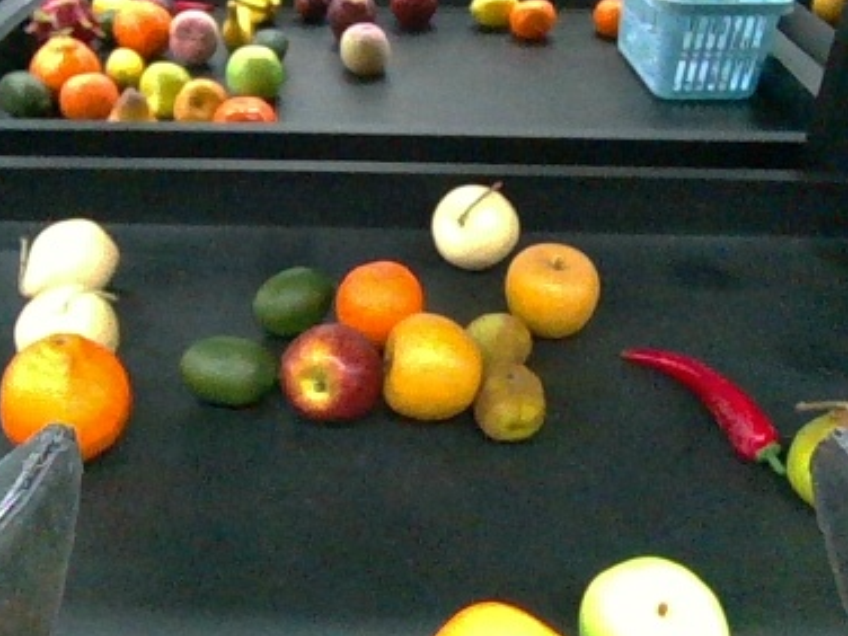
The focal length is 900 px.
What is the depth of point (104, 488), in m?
0.663
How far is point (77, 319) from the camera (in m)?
0.737
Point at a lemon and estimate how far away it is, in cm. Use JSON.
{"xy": [431, 366], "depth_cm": 69.8}
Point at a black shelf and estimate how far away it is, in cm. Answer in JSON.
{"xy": [321, 540], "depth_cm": 62.1}
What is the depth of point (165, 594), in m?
0.584
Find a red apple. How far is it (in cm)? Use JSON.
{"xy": [332, 371], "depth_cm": 69.4}
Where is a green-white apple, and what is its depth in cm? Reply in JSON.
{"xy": [655, 632], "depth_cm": 49.1}
